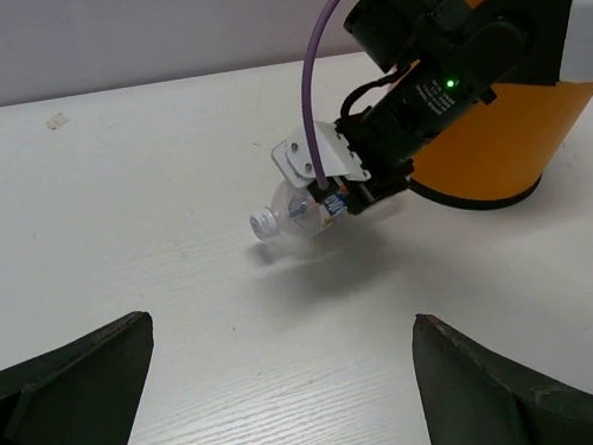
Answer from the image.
Taken left-right from the claw, the bin seen at 508,138 is located 22.6 cm right.
Projected onto the approach axis, the distance from the fingertips to the bin seen at 508,138 comes to 33.9 cm.
The held bottle seen at 288,214 is located 32.6 cm from the end effector's fingertips.
